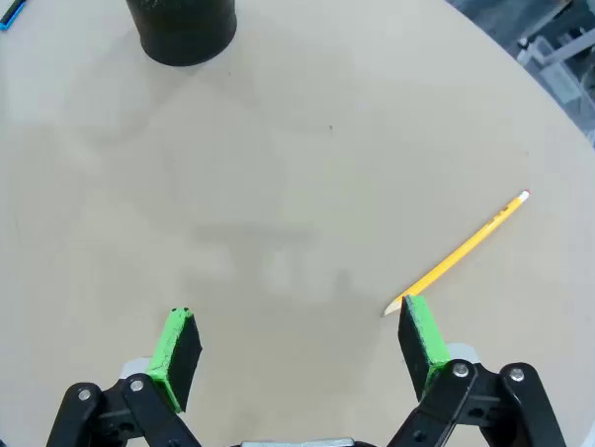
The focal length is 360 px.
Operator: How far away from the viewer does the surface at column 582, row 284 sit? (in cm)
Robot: 29.0 cm
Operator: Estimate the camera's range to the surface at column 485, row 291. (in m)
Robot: 0.268 m
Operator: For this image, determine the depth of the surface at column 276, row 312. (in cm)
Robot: 24.1 cm
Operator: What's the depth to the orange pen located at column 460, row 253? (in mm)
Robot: 265 mm
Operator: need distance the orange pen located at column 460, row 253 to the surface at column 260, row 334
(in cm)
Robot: 16.6 cm
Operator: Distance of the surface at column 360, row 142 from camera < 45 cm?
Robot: Yes
